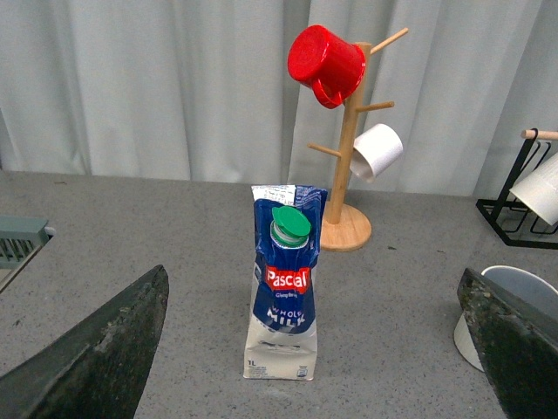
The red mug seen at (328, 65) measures 91 mm across.
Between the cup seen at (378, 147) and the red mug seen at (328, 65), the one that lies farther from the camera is the cup.
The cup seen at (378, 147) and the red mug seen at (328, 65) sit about 169 mm from each other.
